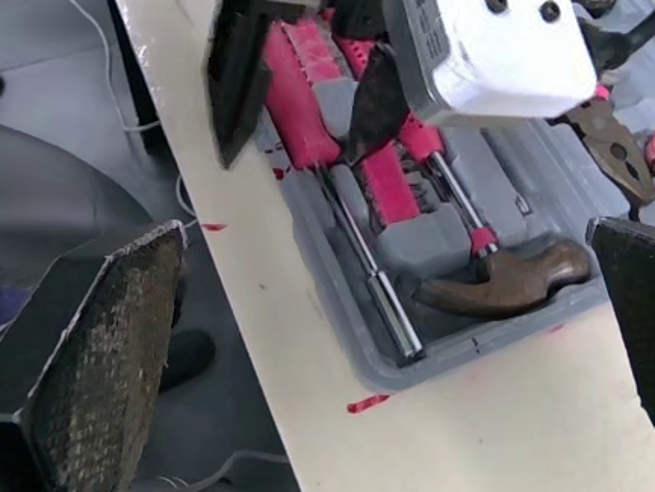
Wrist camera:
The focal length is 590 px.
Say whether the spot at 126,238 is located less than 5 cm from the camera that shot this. no
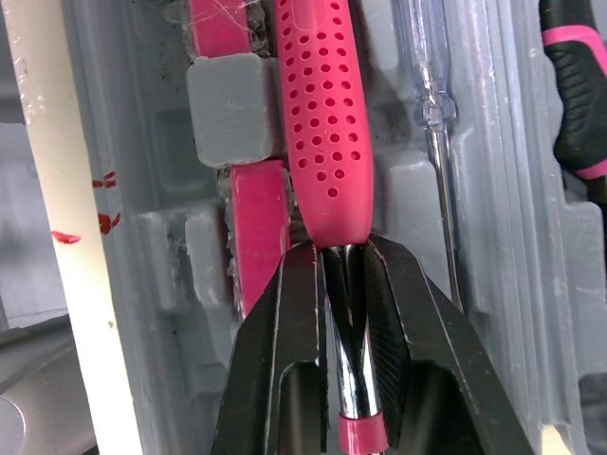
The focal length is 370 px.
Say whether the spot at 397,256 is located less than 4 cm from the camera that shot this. no
